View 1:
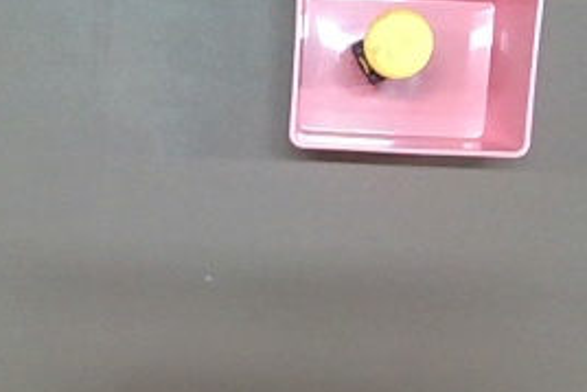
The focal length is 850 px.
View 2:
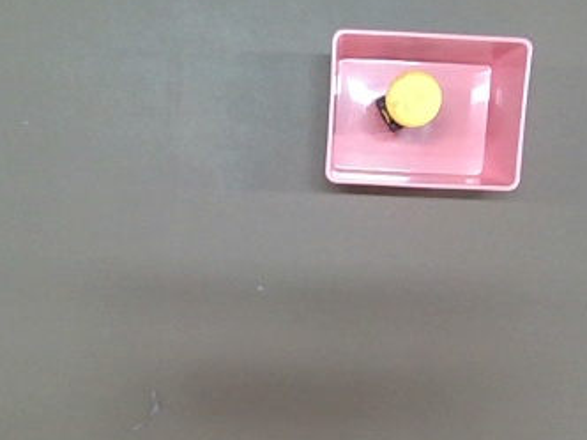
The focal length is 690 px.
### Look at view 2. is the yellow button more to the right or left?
right

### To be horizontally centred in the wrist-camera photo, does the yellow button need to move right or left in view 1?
left

